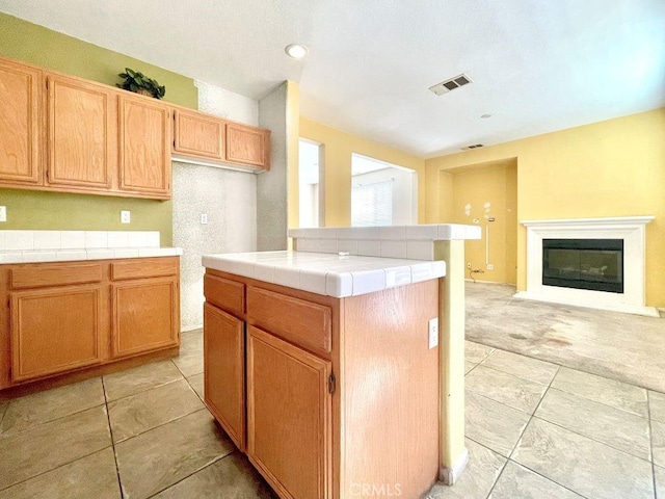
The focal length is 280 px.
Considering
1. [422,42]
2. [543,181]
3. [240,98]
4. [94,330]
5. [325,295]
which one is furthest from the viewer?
[543,181]

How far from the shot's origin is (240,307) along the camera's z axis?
1.21 m

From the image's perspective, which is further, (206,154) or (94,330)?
(206,154)

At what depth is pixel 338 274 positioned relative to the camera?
750 mm

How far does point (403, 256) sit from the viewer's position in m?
1.25

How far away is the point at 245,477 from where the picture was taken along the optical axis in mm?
1200

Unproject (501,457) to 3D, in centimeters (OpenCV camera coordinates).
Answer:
(78, 96, 130)

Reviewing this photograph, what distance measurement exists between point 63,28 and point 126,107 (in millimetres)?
710

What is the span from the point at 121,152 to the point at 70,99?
44 cm

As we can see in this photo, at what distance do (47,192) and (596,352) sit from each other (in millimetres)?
4673

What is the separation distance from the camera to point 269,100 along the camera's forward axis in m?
3.17

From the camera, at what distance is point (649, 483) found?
115cm

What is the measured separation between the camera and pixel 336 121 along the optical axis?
4.17 meters

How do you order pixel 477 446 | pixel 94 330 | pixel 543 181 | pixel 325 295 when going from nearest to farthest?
pixel 325 295 < pixel 477 446 < pixel 94 330 < pixel 543 181

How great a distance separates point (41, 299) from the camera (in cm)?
183

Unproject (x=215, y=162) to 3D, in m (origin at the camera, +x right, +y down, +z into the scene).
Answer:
(-1.18, -0.88, 2.86)

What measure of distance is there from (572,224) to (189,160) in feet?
17.4

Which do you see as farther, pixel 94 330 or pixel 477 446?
pixel 94 330

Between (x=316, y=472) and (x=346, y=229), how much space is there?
1089 millimetres

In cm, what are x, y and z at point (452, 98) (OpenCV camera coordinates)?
(146, -184, 345)

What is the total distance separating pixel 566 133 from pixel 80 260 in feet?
20.6

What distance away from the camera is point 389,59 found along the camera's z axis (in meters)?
2.66
